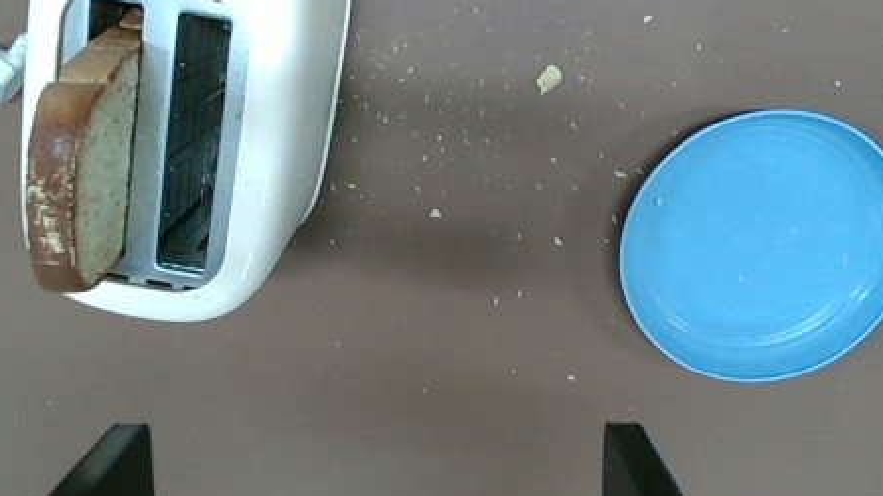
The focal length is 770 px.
Question: How big is the sideways gap from the hand to the blue plate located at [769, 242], and which way?
A: left by 10 in B: right by 10 in
Answer: B

Question: What planar nudge makes the fingers point straight at the white toaster?
A: left by 2 in / down by 3 in B: right by 2 in / up by 3 in C: right by 2 in / down by 3 in D: left by 2 in / up by 3 in
Answer: D

Question: In the direction the gripper is pointing, how far off is the white toaster?
A: 8 in B: 12 in
Answer: A

Question: How far does the arm still need to advance before the fingertips are even with the blue plate?
A: 8 in B: 15 in
Answer: B

